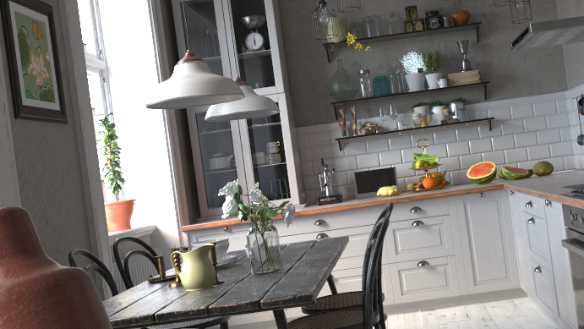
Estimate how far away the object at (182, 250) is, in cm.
308.5
